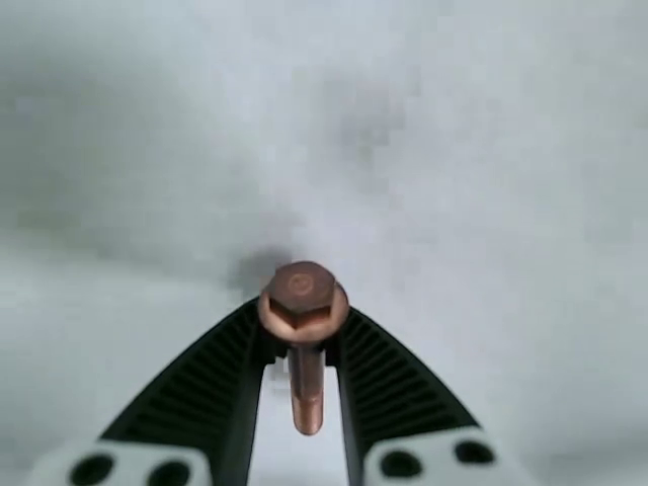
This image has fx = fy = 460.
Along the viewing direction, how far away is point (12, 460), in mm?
204 millimeters
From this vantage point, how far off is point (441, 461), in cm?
7.4 centimeters
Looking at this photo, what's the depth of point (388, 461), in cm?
7.6 centimeters
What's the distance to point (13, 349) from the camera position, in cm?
16.8 centimeters
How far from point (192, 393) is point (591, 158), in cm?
12.5 centimeters
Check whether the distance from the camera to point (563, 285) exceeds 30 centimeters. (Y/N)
N
